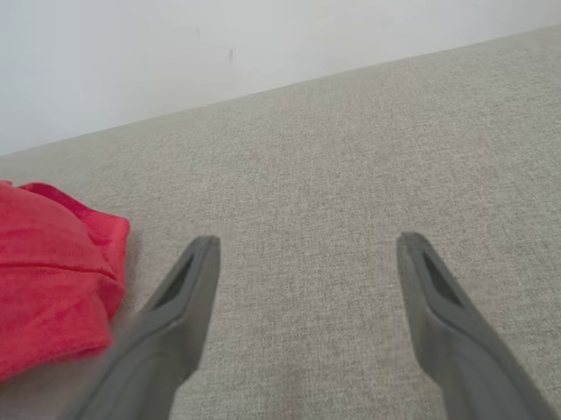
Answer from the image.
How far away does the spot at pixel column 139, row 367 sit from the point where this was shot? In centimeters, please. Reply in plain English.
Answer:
The distance between the lens and the spot at pixel column 139, row 367 is 7.5 cm.
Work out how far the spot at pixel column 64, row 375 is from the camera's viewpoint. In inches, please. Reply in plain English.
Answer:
The depth of the spot at pixel column 64, row 375 is 7.2 in.
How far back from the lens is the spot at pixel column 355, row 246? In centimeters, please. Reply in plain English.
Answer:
The z-distance from the camera to the spot at pixel column 355, row 246 is 19.1 cm.
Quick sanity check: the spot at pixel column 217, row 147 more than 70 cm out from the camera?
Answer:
no
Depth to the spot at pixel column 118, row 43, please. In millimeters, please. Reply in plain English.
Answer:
In this image, the depth of the spot at pixel column 118, row 43 is roughly 566 mm.
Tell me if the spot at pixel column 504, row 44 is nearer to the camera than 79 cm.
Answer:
yes
